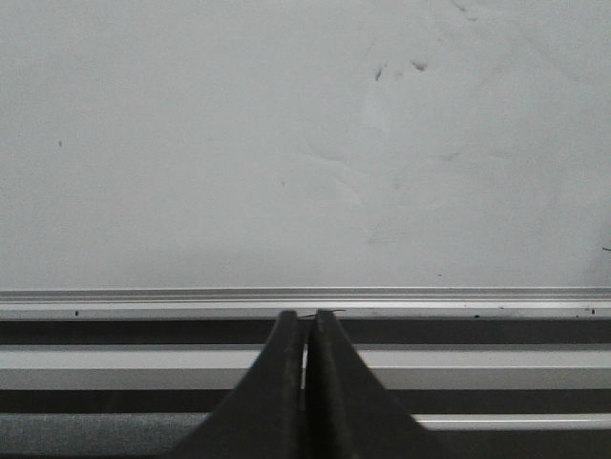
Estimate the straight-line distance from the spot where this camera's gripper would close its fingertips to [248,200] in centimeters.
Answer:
12.7

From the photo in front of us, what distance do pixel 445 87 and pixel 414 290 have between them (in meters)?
0.112

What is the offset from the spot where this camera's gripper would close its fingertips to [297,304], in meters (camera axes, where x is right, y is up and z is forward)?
(-0.004, -0.019, 0.146)

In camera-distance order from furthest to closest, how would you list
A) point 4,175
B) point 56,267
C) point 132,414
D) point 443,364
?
point 132,414, point 443,364, point 56,267, point 4,175

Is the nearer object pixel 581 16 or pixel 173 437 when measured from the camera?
pixel 581 16

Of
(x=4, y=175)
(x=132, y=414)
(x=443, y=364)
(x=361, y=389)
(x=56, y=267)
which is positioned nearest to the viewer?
(x=361, y=389)

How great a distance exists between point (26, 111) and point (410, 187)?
0.593ft

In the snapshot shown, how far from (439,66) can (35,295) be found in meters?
0.241

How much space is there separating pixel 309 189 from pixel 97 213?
107 millimetres

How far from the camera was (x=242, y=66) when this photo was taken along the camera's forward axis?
20.3cm

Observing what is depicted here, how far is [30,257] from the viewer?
0.821 feet

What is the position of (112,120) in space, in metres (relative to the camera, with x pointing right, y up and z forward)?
(-0.088, 0.041, 0.215)

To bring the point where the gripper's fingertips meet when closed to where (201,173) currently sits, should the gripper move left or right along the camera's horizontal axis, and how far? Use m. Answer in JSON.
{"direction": "left", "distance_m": 0.050}

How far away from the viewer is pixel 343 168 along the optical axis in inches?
8.89

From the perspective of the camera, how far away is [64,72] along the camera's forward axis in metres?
0.205

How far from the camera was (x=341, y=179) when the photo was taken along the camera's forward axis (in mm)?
228

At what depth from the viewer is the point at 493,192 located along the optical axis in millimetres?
232

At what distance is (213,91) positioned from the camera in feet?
0.684

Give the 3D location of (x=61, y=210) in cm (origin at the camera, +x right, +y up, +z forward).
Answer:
(-12.2, 0.0, 23.7)

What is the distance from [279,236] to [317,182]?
0.037 metres

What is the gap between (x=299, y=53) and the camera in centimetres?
20.1

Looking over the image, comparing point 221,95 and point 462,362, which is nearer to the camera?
point 221,95

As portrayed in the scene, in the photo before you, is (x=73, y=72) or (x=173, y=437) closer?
(x=73, y=72)

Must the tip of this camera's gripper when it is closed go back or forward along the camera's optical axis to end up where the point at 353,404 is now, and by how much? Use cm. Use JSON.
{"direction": "back", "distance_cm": 4.2}

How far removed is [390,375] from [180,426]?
145 millimetres

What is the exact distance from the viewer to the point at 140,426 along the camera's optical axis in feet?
1.035

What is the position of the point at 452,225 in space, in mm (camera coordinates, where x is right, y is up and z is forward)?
(74, -7, 241)
